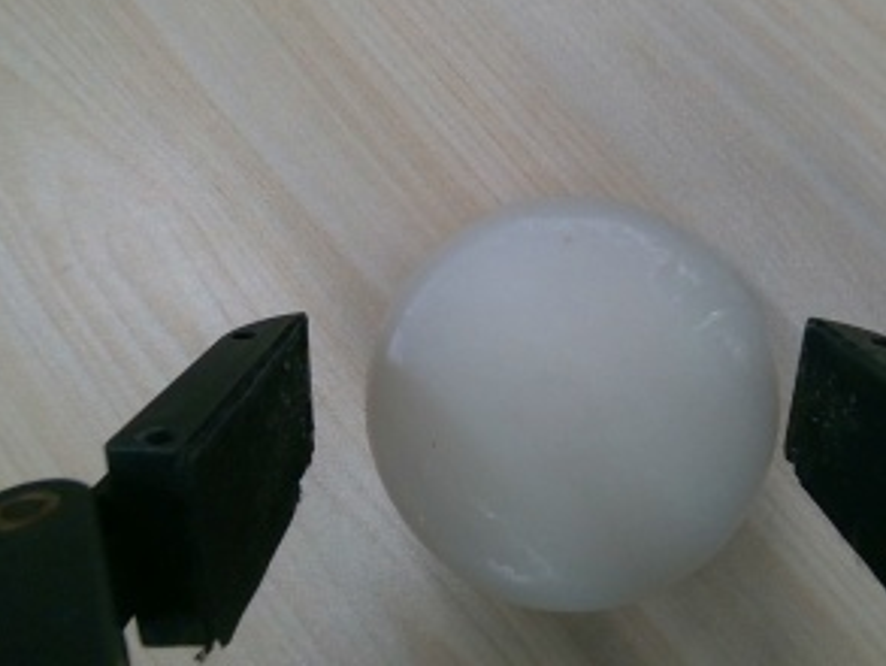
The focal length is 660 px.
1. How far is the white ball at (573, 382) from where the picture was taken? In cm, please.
about 9.8 centimetres
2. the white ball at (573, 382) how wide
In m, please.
about 0.063 metres
